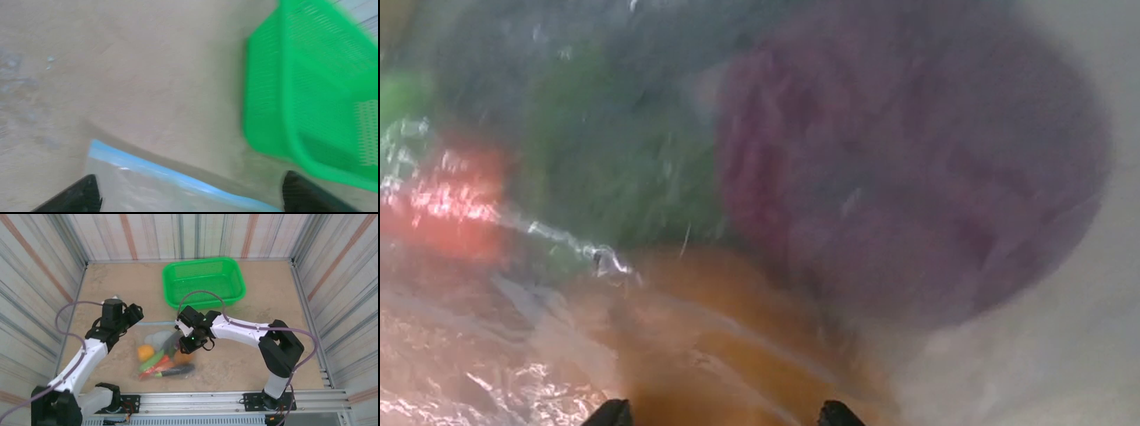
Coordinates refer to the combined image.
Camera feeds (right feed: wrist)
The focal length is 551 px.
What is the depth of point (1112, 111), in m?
0.109
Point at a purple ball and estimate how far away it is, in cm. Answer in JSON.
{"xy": [913, 145], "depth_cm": 12.3}
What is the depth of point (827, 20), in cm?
12.4
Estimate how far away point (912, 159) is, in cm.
12.4
